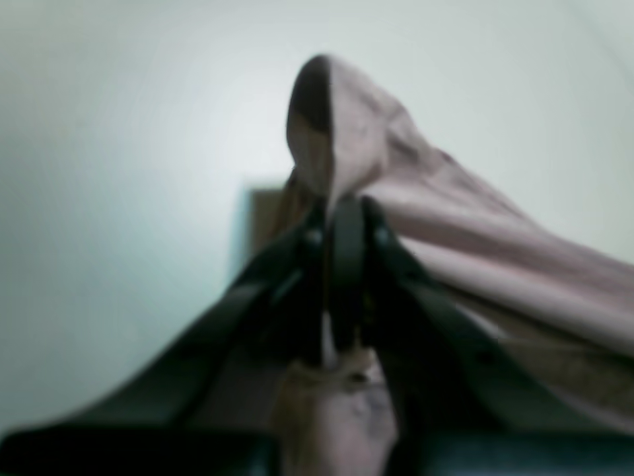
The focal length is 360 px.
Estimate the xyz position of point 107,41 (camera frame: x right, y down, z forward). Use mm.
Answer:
(-85, -80, 150)

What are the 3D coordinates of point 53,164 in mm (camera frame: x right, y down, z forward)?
(-93, -26, 132)

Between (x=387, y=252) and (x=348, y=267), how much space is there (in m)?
0.012

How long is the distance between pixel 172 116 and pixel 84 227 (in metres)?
0.055

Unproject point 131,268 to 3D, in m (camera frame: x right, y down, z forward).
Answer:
(-0.066, 0.011, 0.131)

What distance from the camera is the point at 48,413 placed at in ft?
0.374

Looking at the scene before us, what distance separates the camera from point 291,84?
17.2cm

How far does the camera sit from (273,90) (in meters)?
0.168

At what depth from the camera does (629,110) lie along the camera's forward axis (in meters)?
0.257

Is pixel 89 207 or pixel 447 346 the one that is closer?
pixel 447 346

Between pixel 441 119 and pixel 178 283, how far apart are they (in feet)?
0.519

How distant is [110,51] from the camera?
150mm

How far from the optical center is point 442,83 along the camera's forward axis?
0.666ft

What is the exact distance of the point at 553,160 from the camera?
8.60 inches

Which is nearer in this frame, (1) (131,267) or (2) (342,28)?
(1) (131,267)

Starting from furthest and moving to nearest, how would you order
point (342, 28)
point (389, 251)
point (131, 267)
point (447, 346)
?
point (342, 28), point (131, 267), point (389, 251), point (447, 346)

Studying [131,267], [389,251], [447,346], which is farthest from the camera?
[131,267]

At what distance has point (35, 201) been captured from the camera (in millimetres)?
127

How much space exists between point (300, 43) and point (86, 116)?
102 millimetres

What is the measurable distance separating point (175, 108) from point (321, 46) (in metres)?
0.081

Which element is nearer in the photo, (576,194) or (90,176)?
(90,176)

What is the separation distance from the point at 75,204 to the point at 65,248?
1.6 cm

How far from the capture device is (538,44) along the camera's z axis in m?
0.241
